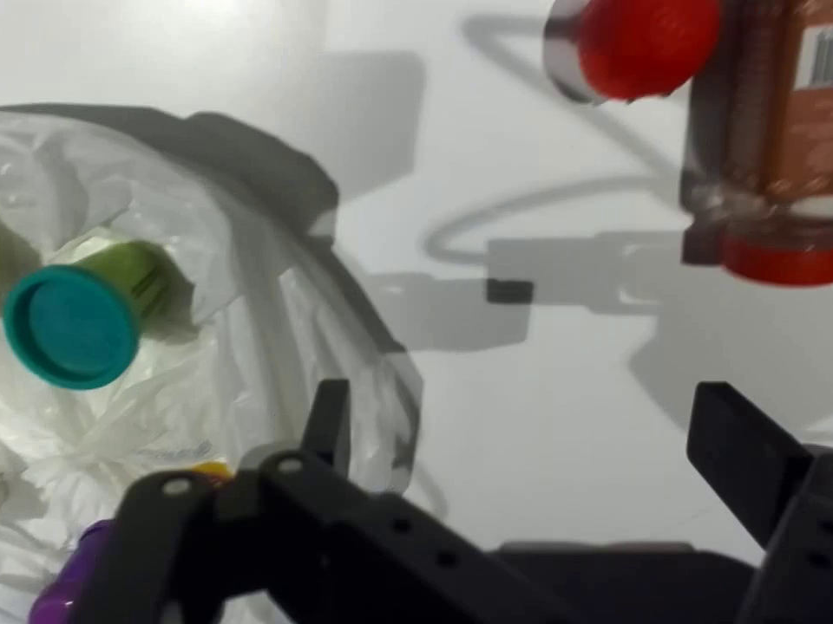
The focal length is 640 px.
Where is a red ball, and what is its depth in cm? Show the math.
Pixel: (645, 37)
Edge pixels: (578, 49), (713, 49)
Size in the image = 713 - 578 = 135 px
Actual size: about 4.2 cm
Distance from the camera = focal length * actual size / size in the image = 640 * 4.2 / 135 = 19.9 cm
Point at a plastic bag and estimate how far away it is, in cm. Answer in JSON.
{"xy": [70, 187], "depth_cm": 22.7}
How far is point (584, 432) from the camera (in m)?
0.315
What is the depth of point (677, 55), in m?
0.201
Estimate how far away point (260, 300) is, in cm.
25.1
